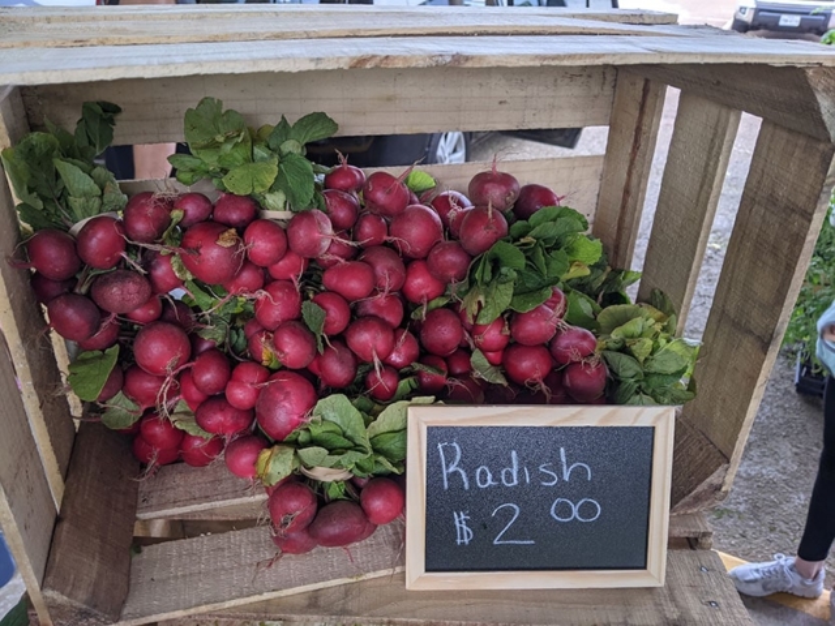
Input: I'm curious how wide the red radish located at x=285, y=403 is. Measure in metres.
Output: The red radish located at x=285, y=403 measures 0.047 m across.
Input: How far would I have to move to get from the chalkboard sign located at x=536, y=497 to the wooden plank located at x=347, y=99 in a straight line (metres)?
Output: Taking depth into account, the chalkboard sign located at x=536, y=497 and the wooden plank located at x=347, y=99 are 0.353 m apart.
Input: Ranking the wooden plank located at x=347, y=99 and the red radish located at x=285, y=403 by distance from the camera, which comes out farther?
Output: Between the red radish located at x=285, y=403 and the wooden plank located at x=347, y=99, the one that lies farther from the camera is the wooden plank.
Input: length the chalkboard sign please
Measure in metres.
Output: The object referred to as the chalkboard sign is roughly 0.181 m long.
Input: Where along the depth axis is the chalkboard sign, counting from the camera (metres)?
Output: The distance from the camera to the chalkboard sign is 0.790 m.
